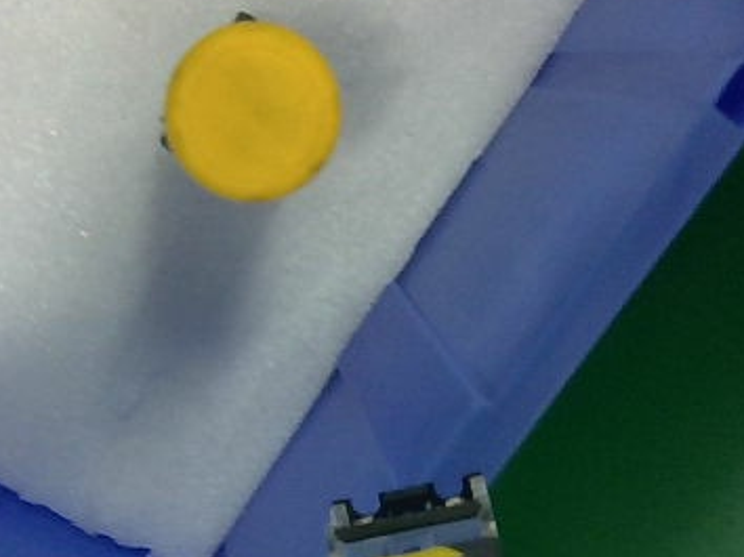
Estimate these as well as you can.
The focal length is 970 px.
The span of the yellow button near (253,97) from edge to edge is 3.8 centimeters.
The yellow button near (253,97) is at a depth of 20.9 centimeters.
